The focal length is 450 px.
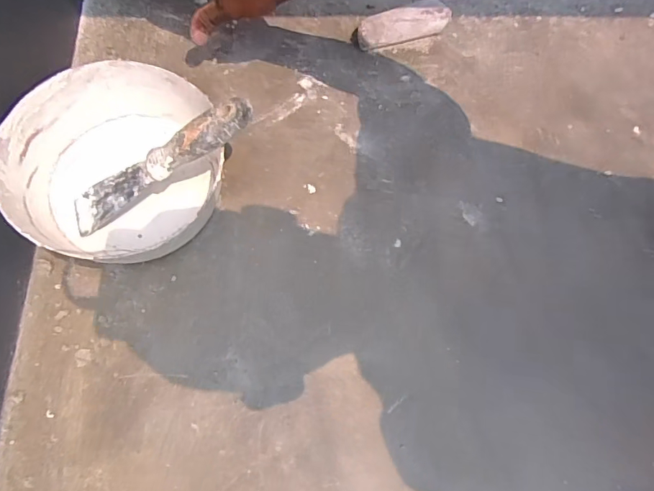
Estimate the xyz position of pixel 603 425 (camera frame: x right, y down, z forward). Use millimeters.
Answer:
(240, 157, 391)

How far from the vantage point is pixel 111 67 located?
426 millimetres

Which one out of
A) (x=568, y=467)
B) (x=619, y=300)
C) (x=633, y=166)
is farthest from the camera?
(x=633, y=166)

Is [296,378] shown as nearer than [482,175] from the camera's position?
Yes

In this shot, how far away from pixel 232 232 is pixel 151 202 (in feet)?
0.286

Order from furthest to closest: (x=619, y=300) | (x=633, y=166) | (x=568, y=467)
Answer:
1. (x=633, y=166)
2. (x=619, y=300)
3. (x=568, y=467)

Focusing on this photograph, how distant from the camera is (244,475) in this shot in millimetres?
361

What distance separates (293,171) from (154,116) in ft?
0.511

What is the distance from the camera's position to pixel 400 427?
0.382m

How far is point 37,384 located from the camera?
0.380 m

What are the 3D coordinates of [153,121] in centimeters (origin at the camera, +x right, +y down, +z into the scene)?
(-18.1, -12.9, 47.3)

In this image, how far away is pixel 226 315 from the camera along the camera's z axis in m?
0.411

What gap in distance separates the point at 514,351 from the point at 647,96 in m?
0.350

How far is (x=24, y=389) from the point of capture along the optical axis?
0.377 meters

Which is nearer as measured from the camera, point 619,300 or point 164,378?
point 164,378

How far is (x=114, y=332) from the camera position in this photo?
0.400m

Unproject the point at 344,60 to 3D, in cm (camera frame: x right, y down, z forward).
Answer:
(2.1, -21.1, 52.2)

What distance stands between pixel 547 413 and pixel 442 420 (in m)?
0.092

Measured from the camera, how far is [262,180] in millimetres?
466

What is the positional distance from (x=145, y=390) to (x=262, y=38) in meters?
0.400

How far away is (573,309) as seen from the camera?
42.7cm

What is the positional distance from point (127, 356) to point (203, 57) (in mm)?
335

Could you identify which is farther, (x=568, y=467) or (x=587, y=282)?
(x=587, y=282)
